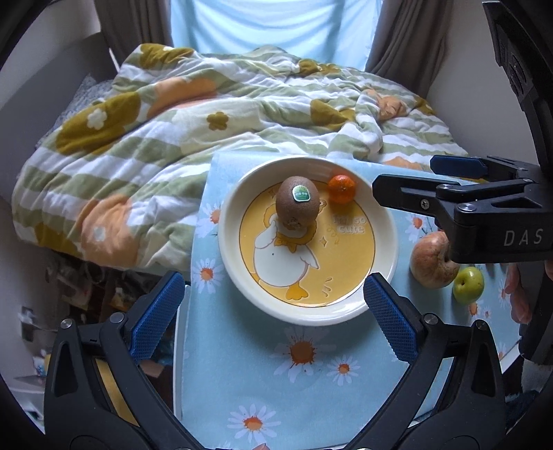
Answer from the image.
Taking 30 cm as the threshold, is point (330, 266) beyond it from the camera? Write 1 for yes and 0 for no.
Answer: 0
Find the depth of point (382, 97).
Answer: 74.6 cm
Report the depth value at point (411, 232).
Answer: 25.9 cm
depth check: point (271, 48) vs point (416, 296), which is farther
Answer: Point (271, 48)
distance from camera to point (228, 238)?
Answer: 21.1 cm
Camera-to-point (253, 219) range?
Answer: 24.5 cm
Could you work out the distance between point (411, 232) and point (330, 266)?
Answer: 14.2 cm
